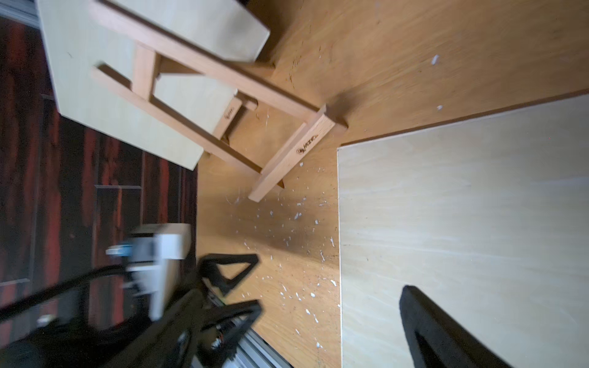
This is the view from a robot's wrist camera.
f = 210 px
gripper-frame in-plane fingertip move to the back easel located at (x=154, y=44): Left: 136 millimeters / up: 111 millimeters.
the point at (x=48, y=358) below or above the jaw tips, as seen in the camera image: Below.
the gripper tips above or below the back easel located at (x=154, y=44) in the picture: Below.
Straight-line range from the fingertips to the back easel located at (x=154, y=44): 241 millimeters.
